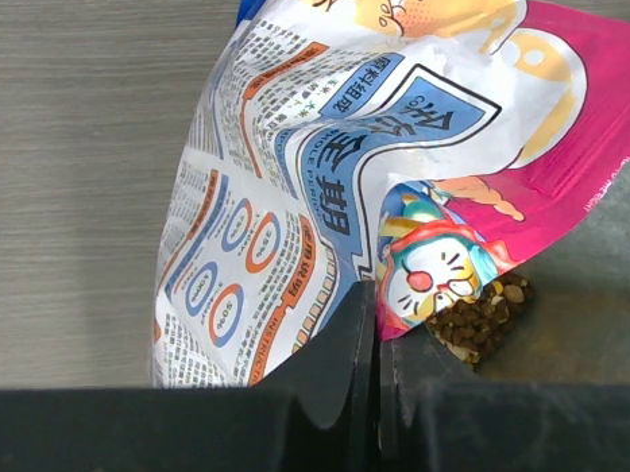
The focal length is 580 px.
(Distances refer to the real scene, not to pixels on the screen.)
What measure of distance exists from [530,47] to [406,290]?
0.323 ft

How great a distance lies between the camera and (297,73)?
0.21 metres

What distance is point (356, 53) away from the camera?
0.663 feet

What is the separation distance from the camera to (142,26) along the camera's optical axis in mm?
421

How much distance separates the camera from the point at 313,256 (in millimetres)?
165

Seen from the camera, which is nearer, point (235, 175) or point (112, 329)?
point (235, 175)

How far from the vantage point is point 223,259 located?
0.21 meters

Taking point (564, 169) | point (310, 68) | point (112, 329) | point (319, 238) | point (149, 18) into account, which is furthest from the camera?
point (112, 329)

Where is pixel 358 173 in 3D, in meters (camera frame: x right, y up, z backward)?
(0.011, 0.016, -0.150)

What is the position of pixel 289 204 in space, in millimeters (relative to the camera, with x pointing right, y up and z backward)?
(-7, 10, -180)

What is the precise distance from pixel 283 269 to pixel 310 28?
104mm

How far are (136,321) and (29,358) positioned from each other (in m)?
0.08

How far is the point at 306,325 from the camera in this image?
0.528 feet

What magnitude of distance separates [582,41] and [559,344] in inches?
6.77

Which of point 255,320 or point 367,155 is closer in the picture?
point 367,155

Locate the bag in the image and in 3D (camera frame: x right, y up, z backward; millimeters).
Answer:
[354, 154], at (11, 22, -155)

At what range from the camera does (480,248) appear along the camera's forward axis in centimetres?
12.2

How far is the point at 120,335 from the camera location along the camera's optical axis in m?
0.45
